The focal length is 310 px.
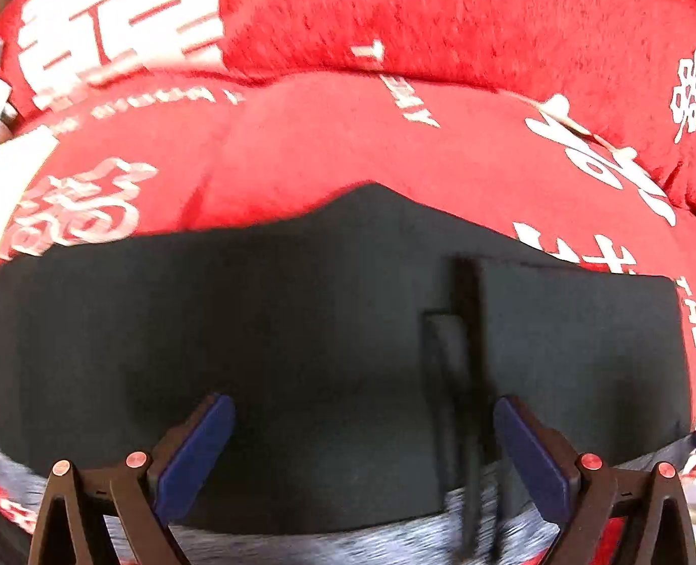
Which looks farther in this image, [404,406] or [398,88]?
[398,88]

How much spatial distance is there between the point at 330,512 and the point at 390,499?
0.027 m

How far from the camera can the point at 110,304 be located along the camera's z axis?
130mm

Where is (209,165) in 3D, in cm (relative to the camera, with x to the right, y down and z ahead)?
(-12.2, -10.5, 24.1)

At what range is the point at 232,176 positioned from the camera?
0.224 metres

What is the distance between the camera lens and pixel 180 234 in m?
0.152

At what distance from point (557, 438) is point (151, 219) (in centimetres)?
26.7

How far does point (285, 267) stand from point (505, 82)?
36.2 cm

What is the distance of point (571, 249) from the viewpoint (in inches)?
7.97

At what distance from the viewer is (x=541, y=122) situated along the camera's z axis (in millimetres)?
313

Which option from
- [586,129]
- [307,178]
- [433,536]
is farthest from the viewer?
[586,129]

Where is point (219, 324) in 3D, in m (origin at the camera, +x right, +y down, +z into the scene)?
(-0.059, 0.019, 0.134)

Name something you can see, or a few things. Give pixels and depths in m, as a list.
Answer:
- dark strap-like strip [468, 364]: 0.129 m
- red sofa cover [360, 127]: 0.248 m

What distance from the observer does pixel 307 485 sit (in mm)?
109

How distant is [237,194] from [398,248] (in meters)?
0.131

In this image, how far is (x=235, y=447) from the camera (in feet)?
0.372

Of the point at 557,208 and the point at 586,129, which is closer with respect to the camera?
the point at 557,208

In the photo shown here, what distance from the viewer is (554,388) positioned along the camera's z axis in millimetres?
120
